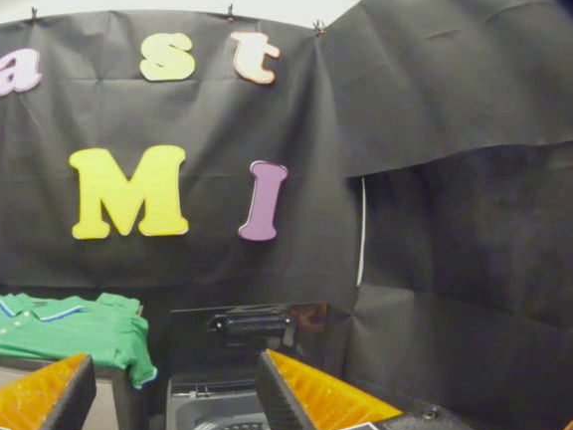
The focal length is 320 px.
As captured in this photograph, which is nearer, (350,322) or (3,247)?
(3,247)

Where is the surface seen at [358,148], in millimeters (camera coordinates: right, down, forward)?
(261, -257, 1073)

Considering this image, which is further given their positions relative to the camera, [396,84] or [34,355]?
[396,84]

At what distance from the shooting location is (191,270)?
0.953 meters

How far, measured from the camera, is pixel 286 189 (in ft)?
3.586

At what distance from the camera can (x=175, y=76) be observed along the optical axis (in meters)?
0.920

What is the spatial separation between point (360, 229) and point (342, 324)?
1.235ft

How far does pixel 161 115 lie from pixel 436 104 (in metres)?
0.845

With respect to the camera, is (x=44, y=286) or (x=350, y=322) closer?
(x=44, y=286)

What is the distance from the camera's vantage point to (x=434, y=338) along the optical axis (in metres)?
0.799

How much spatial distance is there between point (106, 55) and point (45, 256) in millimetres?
794

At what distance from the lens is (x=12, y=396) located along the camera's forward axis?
2.55 inches

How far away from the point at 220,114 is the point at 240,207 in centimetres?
35.1

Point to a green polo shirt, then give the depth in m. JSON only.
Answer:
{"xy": [36, 330], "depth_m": 0.337}

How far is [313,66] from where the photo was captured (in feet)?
3.789

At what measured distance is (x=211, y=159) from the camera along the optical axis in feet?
3.184

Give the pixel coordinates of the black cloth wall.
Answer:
(483, 269)

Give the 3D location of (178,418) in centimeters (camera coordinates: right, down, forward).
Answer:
(-18.0, 47.1, 49.3)

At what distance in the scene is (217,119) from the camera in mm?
971
